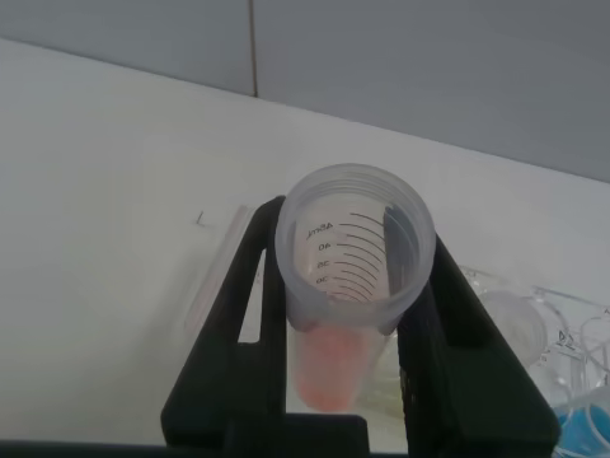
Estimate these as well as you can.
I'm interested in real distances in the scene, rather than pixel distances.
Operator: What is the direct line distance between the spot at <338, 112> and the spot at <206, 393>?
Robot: 14.3 inches.
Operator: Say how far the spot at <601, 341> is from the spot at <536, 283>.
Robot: 2.2 inches.
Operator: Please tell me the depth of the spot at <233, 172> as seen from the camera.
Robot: 13.9 inches.
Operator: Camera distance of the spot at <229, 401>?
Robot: 2.5 inches.
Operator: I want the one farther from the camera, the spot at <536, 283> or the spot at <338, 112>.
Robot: The spot at <338, 112>.
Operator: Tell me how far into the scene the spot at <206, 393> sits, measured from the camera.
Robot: 2.6 inches.
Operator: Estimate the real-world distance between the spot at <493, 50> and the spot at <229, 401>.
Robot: 13.1 inches.
